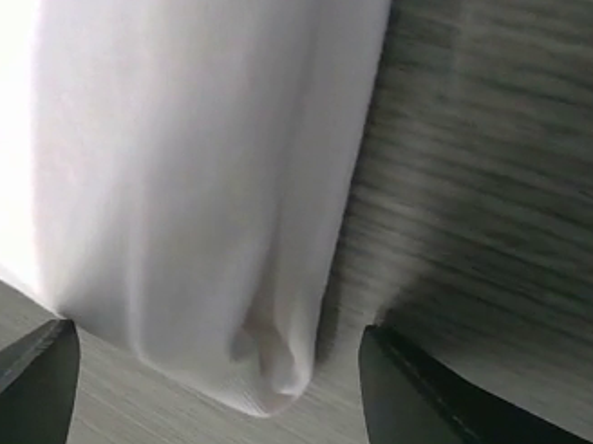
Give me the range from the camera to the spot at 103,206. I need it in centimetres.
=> 13.3 centimetres
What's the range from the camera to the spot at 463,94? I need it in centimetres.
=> 12.2 centimetres
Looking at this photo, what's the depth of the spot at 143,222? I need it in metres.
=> 0.131 metres
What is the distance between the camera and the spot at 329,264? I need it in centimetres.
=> 14.7 centimetres
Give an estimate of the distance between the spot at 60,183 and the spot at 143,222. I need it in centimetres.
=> 2.0 centimetres
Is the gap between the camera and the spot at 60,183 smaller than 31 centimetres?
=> yep
